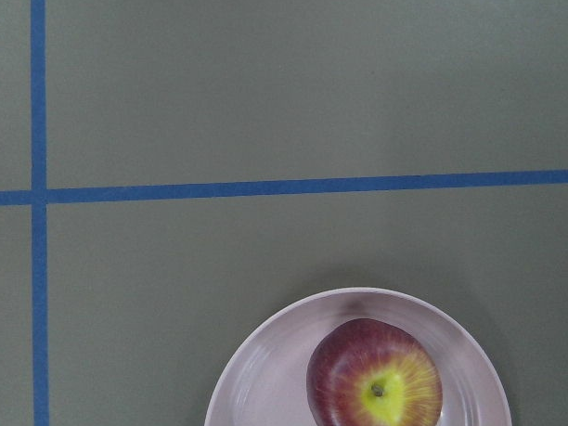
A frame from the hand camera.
<question>How far away from the viewer does the point at (107, 145) sit in inches?</question>
<answer>12.1</answer>
<question>Checking: how far is the point at (263, 377) from the point at (97, 343) in inches?</question>
<answer>4.6</answer>
<question>what's the real distance the point at (493, 199) to the point at (563, 32)
Use inches.</question>
<answer>5.6</answer>
<question>What distance is there between the point at (510, 32) and the point at (107, 145) in inches?</question>
<answer>12.2</answer>
<question>Range to the point at (48, 49) in inches?</question>
<answer>12.2</answer>
<question>How far is the point at (263, 377) from me, looking through this camera in inches?</question>
<answer>11.5</answer>
<question>distance camera the point at (510, 32)
Use inches.</question>
<answer>12.8</answer>
